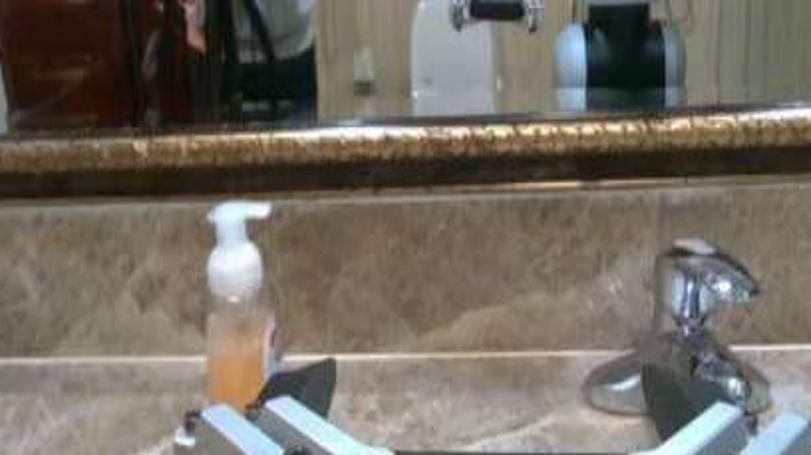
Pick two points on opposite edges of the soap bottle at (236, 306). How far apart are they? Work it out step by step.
Real span ≈ 4.0 cm
Edge pixels: (211, 306), (271, 306)
Apparent span = 271 - 211 = 60 px
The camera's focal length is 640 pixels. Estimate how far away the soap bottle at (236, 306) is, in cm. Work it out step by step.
Depth = focal length × real span / apparent span = 640 × 4.0 / 60 = 42.7 cm
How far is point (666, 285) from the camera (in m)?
0.431
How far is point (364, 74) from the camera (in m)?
2.582
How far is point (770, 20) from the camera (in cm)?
225.5
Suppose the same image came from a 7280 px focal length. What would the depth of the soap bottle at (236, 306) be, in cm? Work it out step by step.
Depth = focal length × real span / apparent span = 7280 × 4.0 / 60 = 485.3 cm
